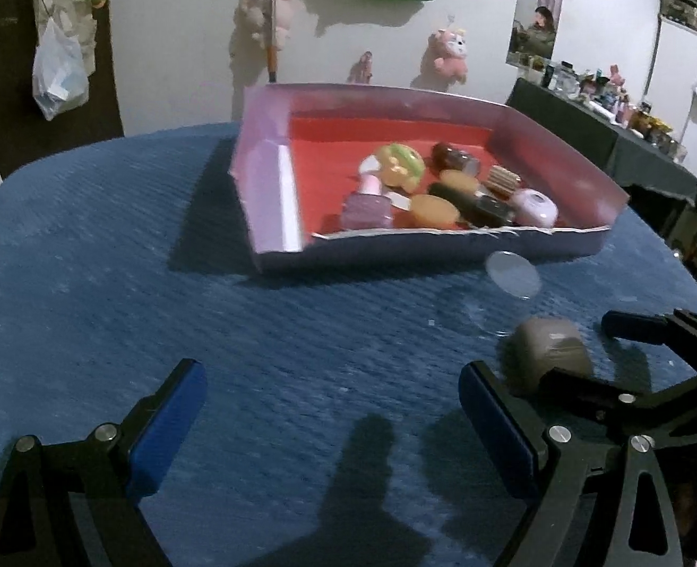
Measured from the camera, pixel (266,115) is 12.2 inches away.
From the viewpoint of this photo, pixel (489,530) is 4.0 inches away.
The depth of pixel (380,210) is 8.3 inches.
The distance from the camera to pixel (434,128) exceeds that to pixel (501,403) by 10.4 inches.
